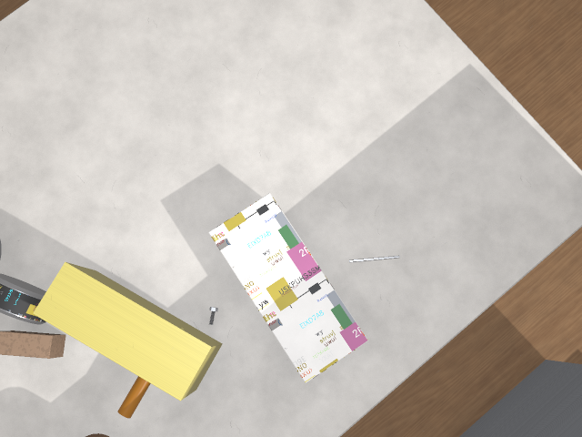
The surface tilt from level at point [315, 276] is 0 degrees.
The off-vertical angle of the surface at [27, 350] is 90 degrees.
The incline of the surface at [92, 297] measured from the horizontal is 0 degrees.
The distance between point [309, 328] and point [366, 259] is 0.14 meters.
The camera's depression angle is 80 degrees.
